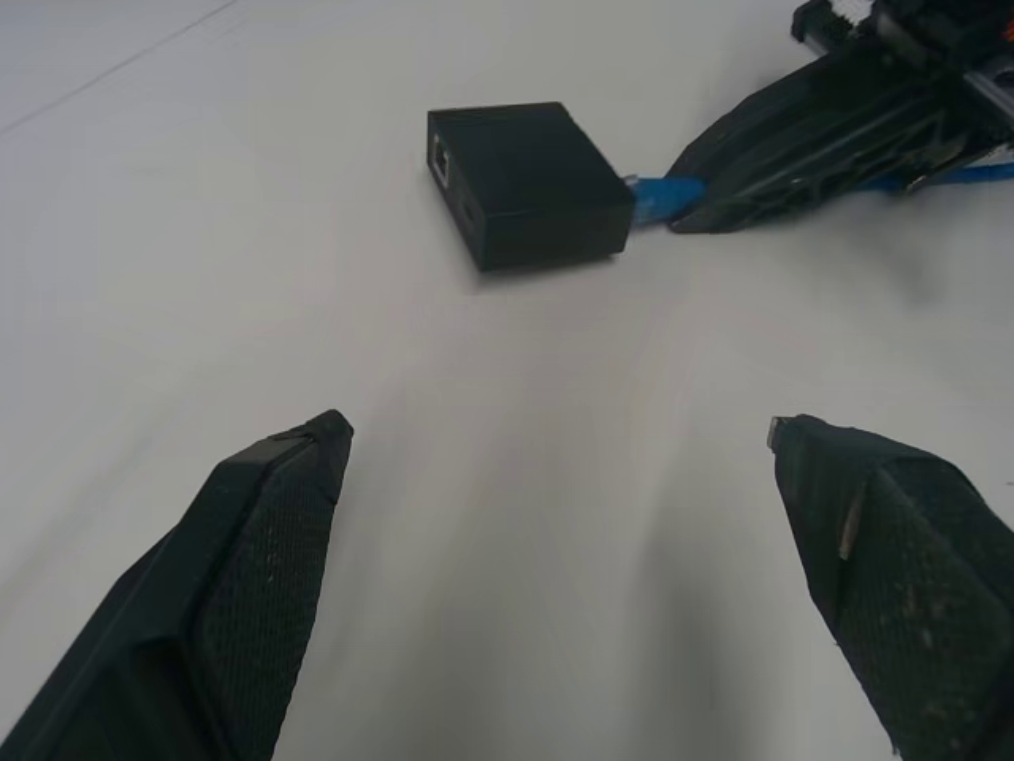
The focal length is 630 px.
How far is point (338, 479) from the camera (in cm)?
9.9
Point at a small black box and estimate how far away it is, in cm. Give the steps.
Pixel: (533, 194)
Edges: (442, 193), (617, 175)
Size in the image = √((617 - 442)² + (193 - 175)²) = 176 px
Real size ≈ 5.4 cm
Distance from the camera = focal length × real size / size in the image = 630 × 5.4 / 176 = 19.3 cm
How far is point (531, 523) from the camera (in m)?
0.141
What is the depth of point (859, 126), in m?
0.184
